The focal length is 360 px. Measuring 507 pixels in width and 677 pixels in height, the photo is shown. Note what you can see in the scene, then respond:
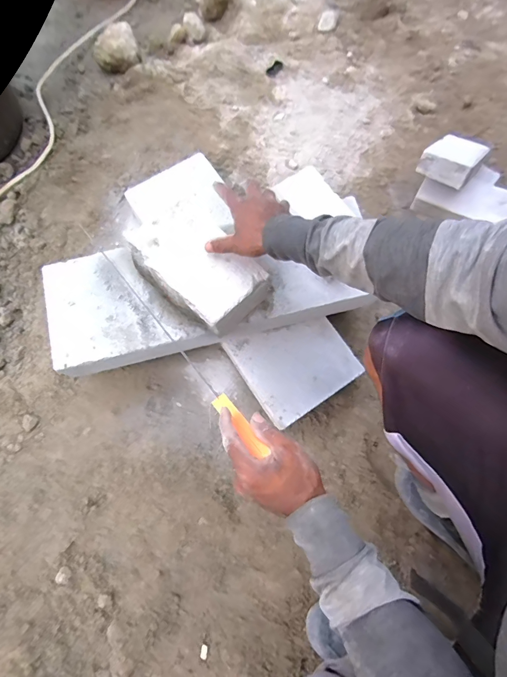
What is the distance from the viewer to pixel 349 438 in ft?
2.32

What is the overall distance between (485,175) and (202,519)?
3.119 ft

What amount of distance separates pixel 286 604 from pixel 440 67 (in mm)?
1352

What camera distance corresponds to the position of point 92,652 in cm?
62.6

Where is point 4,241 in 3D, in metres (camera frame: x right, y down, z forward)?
(-0.627, -0.245, 0.900)

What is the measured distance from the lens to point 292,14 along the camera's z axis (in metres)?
1.11

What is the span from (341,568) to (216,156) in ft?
2.96

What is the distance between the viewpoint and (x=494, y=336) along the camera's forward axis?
0.32m

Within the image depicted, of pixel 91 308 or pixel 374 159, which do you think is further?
pixel 374 159

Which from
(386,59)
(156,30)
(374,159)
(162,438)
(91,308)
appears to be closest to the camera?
(91,308)

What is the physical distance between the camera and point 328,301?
25.30 inches

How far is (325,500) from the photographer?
14.79 inches

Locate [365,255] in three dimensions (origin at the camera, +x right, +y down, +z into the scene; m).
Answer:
(0.117, -0.087, 0.373)

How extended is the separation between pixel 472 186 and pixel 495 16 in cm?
74.3

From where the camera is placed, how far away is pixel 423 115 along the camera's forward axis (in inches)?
37.73

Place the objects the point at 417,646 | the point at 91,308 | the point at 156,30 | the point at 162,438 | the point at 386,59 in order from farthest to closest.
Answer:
the point at 156,30 > the point at 386,59 > the point at 162,438 > the point at 91,308 > the point at 417,646

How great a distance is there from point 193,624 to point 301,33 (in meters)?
1.52

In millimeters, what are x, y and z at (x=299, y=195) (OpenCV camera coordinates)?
(84, -261, 648)

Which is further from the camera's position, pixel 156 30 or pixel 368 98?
pixel 156 30

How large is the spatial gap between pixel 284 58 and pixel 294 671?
56.91 inches

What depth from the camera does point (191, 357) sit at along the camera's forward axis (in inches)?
29.57

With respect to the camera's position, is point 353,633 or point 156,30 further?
point 156,30

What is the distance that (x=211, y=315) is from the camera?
0.52 metres
